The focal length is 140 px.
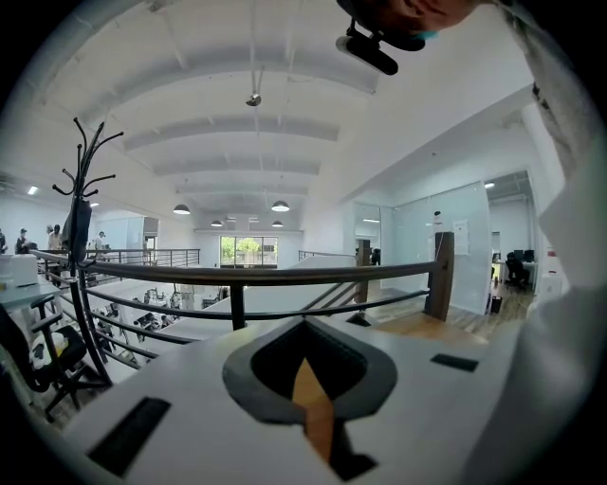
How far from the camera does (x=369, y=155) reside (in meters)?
2.039

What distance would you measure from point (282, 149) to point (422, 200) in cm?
407.2

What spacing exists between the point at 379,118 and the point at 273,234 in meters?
5.682

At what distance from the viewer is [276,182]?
5.419 metres

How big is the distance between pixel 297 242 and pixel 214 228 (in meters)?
3.926

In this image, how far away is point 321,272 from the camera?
0.734 metres

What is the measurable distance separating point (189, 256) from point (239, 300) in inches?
295.61

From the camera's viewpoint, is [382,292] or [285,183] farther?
[285,183]

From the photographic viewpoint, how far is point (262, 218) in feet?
21.843

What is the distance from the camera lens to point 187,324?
5.652 ft

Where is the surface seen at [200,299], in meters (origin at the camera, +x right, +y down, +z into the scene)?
(-6.292, 3.453, 7.219)

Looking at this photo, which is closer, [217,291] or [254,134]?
[254,134]

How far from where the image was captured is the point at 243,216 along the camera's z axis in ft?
20.361

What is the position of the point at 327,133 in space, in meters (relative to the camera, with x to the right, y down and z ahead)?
(0.573, -2.755, 3.047)

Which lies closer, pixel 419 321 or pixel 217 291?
pixel 419 321

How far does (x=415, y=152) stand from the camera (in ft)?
4.054

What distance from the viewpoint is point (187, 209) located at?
3925 mm

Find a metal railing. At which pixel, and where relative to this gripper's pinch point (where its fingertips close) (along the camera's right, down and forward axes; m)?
(266, 274), offset (-0.189, 0.093, 0.538)
